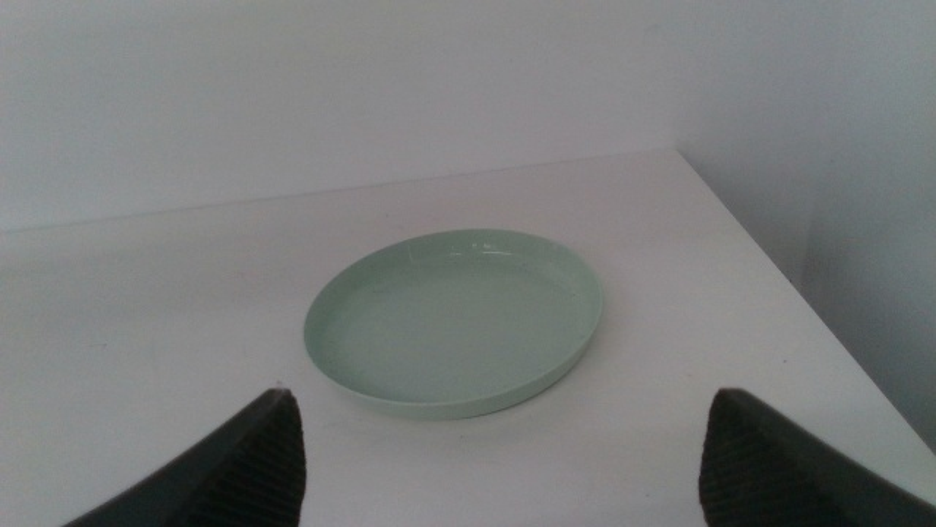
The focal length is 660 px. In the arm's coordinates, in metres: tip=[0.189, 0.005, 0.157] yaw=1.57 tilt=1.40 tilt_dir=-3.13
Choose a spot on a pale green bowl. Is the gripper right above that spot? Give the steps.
Pale green bowl: at (457, 318)
Where the gripper would land: below the picture
Offset right in the picture ≈ -0.028 m
Offset up in the picture ≈ 0.268 m
Picture right, in the arm's axes = (cos(yaw), sin(yaw)) = (cos(1.57), sin(1.57)) = (0.001, 1.000)
Picture up, in the arm's axes = (-sin(yaw), cos(yaw)) = (-1.000, 0.001)
Move = offset right × picture right + offset up × picture up = -0.028 × (0.001, 1.000) + 0.268 × (-1.000, 0.001) = (-0.268, -0.028) m
Goal = tip + move = (0.189, 0.005) + (-0.268, -0.028) = (-0.079, -0.023) m
Distance to move = √((-0.268)² + (-0.028)²) = 0.269 m
Lined up (within 0.02 m)? 0.269 ≥ 0.02, so no
